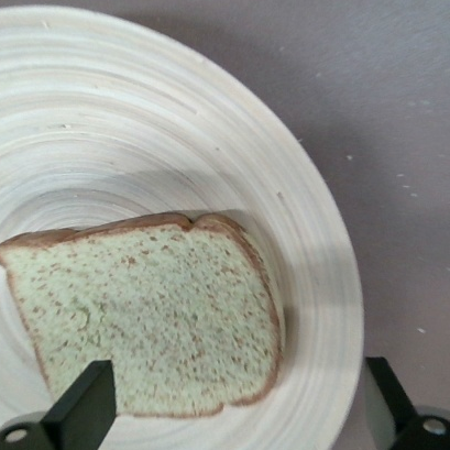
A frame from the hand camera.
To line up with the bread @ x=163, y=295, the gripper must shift left.
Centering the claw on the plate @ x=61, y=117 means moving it 90 mm to the left and 100 mm up.
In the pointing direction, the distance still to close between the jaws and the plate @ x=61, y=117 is 57 mm.
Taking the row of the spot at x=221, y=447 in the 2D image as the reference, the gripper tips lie above it.
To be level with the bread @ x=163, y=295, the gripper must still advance 58 mm.
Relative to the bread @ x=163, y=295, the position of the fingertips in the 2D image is lower.
